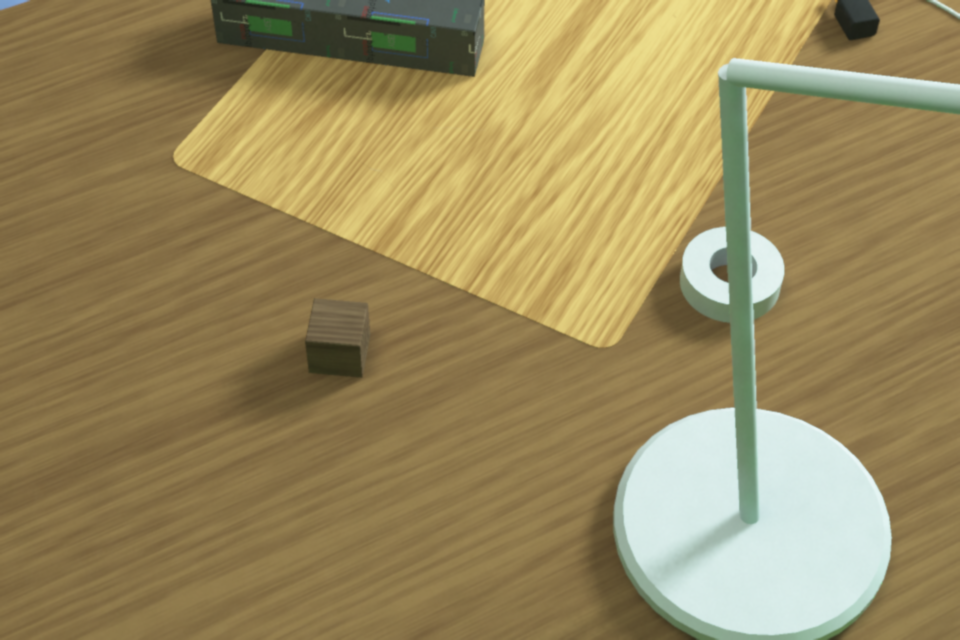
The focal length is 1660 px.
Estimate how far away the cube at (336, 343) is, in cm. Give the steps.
Real span ~ 4.7 cm
Edge pixels: (334, 374), (340, 300)
Span in pixels = sqrt((340 - 334)**2 + (374 - 300)**2) = 74 px
Depth = focal length * real span / span in pixels = 1660 * 4.7 / 74 = 105.4 cm
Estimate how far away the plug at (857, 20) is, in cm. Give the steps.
Real span ~ 3.1 cm
Edge pixels: (837, 20), (879, 20)
Span in pixels = 879 - 837 = 42 px
Depth = focal length * real span / span in pixels = 1660 * 3.1 / 42 = 122.5 cm
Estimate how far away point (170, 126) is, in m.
1.199
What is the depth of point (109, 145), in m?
1.187
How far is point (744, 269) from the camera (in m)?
0.820
